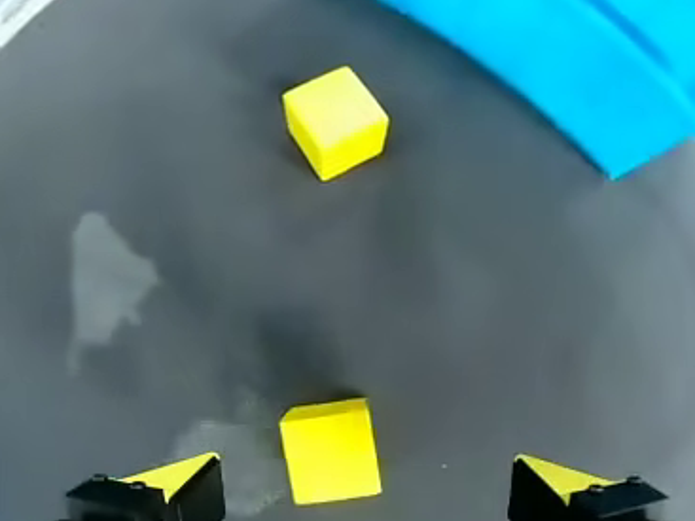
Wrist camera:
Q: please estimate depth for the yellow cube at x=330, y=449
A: It's about 117 millimeters away.
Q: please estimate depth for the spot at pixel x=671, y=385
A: It's about 154 millimeters away.
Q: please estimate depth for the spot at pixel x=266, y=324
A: It's about 156 millimeters away.
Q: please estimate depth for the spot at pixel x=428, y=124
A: It's about 178 millimeters away.
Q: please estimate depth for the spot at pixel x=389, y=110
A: It's about 179 millimeters away.
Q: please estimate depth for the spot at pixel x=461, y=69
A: It's about 186 millimeters away.
